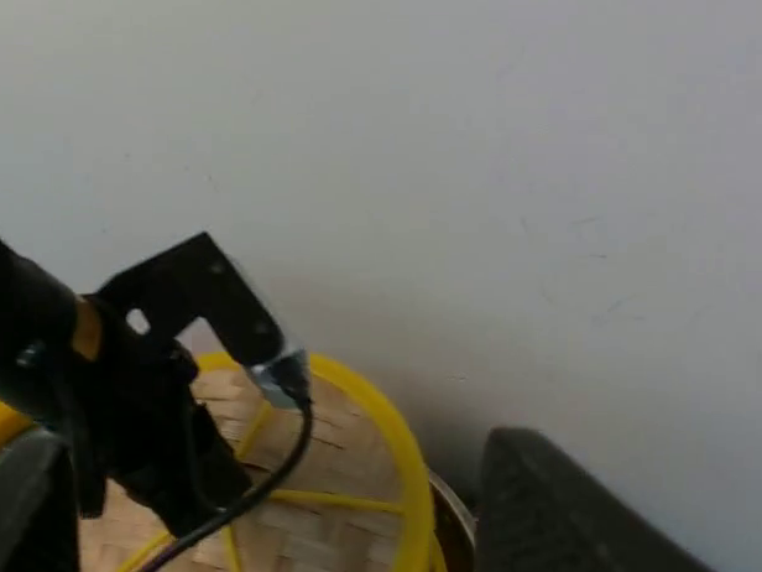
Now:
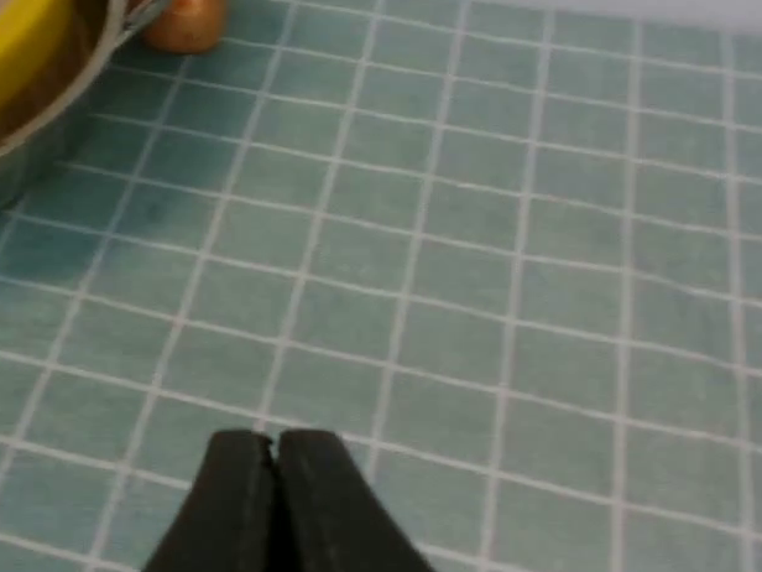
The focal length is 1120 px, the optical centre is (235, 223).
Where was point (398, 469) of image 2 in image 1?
out of view
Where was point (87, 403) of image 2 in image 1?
out of view
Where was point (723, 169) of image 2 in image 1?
out of view
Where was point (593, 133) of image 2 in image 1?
out of view
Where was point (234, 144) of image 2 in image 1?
out of view
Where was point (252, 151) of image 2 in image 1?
out of view
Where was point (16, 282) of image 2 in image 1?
out of view
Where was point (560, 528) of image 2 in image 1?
out of view
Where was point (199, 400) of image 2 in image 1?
out of view
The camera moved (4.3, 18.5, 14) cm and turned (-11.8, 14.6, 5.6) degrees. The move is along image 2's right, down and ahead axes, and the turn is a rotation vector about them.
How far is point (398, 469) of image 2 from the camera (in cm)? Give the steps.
Same point in image 1: out of view, so can't triangulate
Depth by eye ~ 45.6 cm
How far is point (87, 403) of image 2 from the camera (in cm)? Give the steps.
Same point in image 1: out of view, so can't triangulate
Depth by eye ~ 48.5 cm
